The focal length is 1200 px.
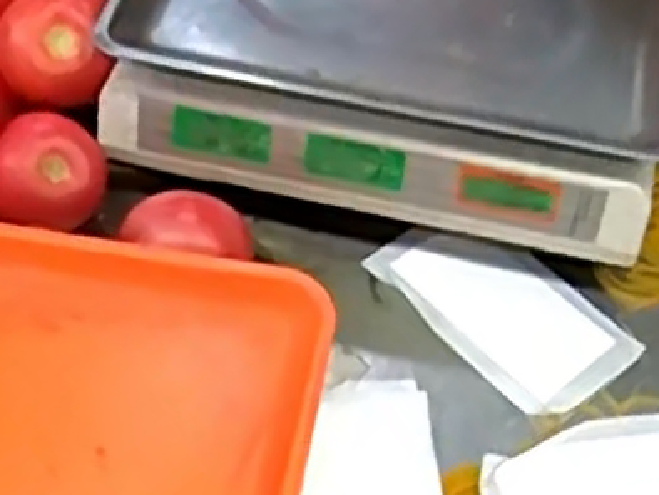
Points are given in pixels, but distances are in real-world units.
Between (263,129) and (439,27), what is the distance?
130 millimetres

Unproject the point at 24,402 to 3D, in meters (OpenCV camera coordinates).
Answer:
(-0.139, 0.071, 0.549)

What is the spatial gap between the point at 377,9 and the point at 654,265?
238 millimetres

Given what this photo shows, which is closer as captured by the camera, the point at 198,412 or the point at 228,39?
the point at 198,412

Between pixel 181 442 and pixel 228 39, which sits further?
pixel 228 39

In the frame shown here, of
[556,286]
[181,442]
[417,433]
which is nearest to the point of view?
[181,442]

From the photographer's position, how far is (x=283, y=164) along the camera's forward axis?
725mm

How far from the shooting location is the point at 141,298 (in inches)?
23.05

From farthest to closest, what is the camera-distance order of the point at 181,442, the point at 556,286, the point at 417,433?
the point at 556,286 > the point at 417,433 > the point at 181,442

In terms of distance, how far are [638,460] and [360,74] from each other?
27.5cm

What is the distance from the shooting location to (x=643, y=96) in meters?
0.714

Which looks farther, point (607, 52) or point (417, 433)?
point (607, 52)

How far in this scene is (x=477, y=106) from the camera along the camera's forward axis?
2.332 feet

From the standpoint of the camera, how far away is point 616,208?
0.703 metres

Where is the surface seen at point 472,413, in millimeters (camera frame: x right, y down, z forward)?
(81, 95, 678)

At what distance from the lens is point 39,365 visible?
0.563 m

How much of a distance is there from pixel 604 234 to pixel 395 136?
0.138 m

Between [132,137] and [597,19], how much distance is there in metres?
0.304

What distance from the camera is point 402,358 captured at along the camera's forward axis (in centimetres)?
70.3

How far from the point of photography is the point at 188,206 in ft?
2.286

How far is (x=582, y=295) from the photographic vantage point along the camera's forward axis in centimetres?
75.1

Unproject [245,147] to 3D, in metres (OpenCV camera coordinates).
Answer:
(-0.051, -0.060, 0.733)

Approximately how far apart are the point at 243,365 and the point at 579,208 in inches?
9.86
